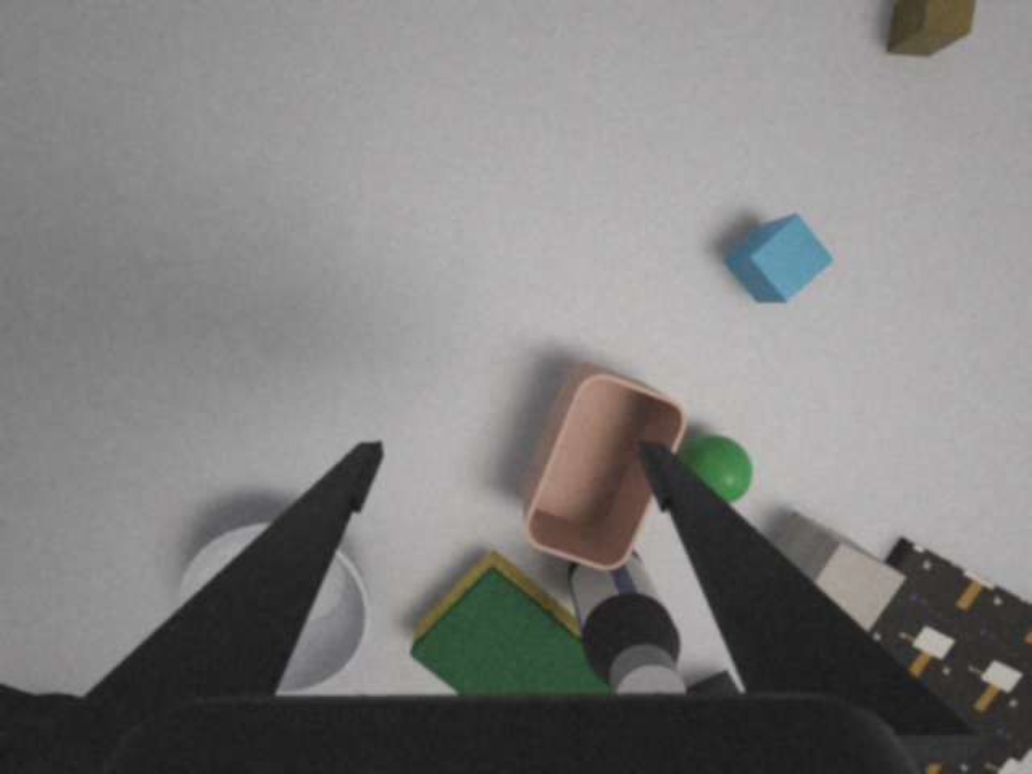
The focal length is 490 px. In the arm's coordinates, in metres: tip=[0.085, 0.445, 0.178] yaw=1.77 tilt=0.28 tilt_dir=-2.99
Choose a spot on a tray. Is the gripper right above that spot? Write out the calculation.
Tray: at (595, 466)
Where the gripper would land: (507, 374)
Offset right in the picture ≈ 0.052 m
Offset up in the picture ≈ -0.055 m
Picture right, in the arm's axes = (cos(yaw), sin(yaw)) = (cos(1.77), sin(1.77)) = (-0.198, 0.980)
Picture up, in the arm's axes = (-sin(yaw), cos(yaw)) = (-0.980, -0.198)
Move = offset right · picture right + offset up · picture up = 0.052 · (-0.198, 0.980) + (-0.055) · (-0.980, -0.198) = (0.044, 0.062) m
New position = tip + move = (0.085, 0.445) + (0.044, 0.062) = (0.129, 0.507) m
Distance to move = √(0.044² + 0.062²) = 0.076 m
Lined up (within 0.02 m)? 0.076 ≥ 0.02, so no
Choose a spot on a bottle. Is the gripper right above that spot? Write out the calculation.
Bottle: at (626, 628)
Where the gripper would land: (507, 374)
Offset right in the picture ≈ 0.054 m
Offset up in the picture ≈ -0.109 m
Picture right, in the arm's axes = (cos(yaw), sin(yaw)) = (cos(1.77), sin(1.77)) = (-0.198, 0.980)
Picture up, in the arm's axes = (-sin(yaw), cos(yaw)) = (-0.980, -0.198)
Move = offset right · picture right + offset up · picture up = 0.054 · (-0.198, 0.980) + (-0.109) · (-0.980, -0.198) = (0.096, 0.075) m
New position = tip + move = (0.085, 0.445) + (0.096, 0.075) = (0.181, 0.520) m
Distance to move = √(0.096² + 0.075²) = 0.122 m
Lined up (within 0.02 m)? 0.122 ≥ 0.02, so no
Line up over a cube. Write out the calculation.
Cube: at (778, 260)
Where the gripper would land: (507, 374)
Offset right in the picture ≈ 0.136 m
Offset up in the picture ≈ 0.061 m
Picture right, in the arm's axes = (cos(yaw), sin(yaw)) = (cos(1.77), sin(1.77)) = (-0.198, 0.980)
Picture up, in the arm's axes = (-sin(yaw), cos(yaw)) = (-0.980, -0.198)
Move = offset right · picture right + offset up · picture up = 0.136 · (-0.198, 0.980) + 0.061 · (-0.980, -0.198) = (-0.087, 0.121) m
New position = tip + move = (0.085, 0.445) + (-0.087, 0.121) = (-0.002, 0.566) m
Distance to move = √((-0.087)² + 0.121²) = 0.149 m
Already lined up (within 0.02 m)? 0.149 ≥ 0.02, so no
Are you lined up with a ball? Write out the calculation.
Ball: at (719, 465)
Where the gripper would land: (507, 374)
Offset right in the picture ≈ 0.111 m
Offset up in the picture ≈ -0.044 m
Picture right, in the arm's axes = (cos(yaw), sin(yaw)) = (cos(1.77), sin(1.77)) = (-0.198, 0.980)
Picture up, in the arm's axes = (-sin(yaw), cos(yaw)) = (-0.980, -0.198)
Move = offset right · picture right + offset up · picture up = 0.111 · (-0.198, 0.980) + (-0.044) · (-0.980, -0.198) = (0.021, 0.117) m
New position = tip + move = (0.085, 0.445) + (0.021, 0.117) = (0.106, 0.562) m
Distance to move = √(0.021² + 0.117²) = 0.119 m
Lined up (within 0.02 m)? 0.119 ≥ 0.02, so no
